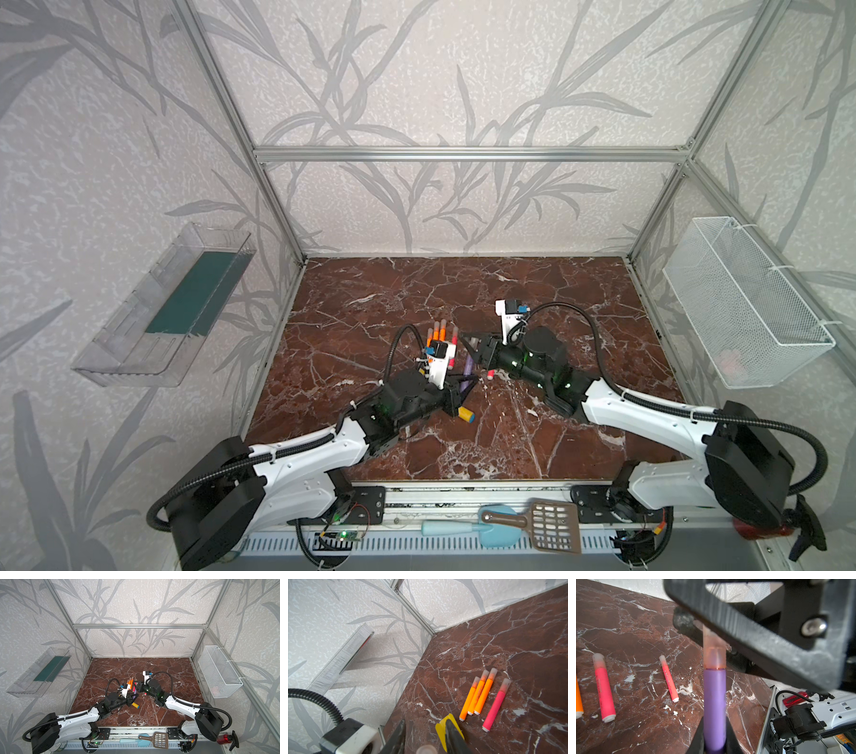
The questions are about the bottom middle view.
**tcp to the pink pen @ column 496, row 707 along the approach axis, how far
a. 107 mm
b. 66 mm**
a

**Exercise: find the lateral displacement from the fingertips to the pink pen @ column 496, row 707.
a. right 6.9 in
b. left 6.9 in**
a

